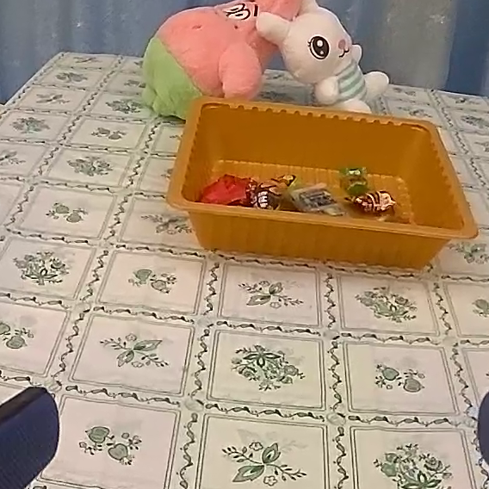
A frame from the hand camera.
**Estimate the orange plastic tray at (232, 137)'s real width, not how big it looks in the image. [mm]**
Roughly 275 millimetres.

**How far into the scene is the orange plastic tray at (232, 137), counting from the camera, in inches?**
Maybe 27.8 inches.

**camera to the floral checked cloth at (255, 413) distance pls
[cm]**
I'd estimate 43.9 centimetres.

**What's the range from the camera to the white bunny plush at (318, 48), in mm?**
Close to 780 millimetres.

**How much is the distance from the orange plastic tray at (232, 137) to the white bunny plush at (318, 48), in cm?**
It's about 17.8 centimetres.

